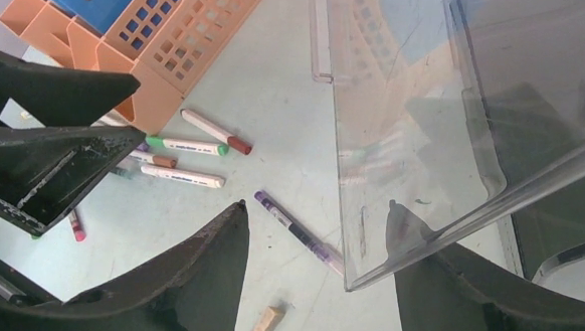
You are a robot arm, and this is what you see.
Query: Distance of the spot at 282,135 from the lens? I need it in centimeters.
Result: About 50.1 centimeters from the camera.
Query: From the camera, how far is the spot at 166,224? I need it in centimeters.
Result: It's about 52.3 centimeters away.
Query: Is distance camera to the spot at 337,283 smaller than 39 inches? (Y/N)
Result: Y
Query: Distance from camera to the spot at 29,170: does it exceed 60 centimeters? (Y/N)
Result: N
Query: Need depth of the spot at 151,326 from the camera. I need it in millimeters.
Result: Roughly 66 millimeters.
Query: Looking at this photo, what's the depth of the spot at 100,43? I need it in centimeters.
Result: About 55.0 centimeters from the camera.
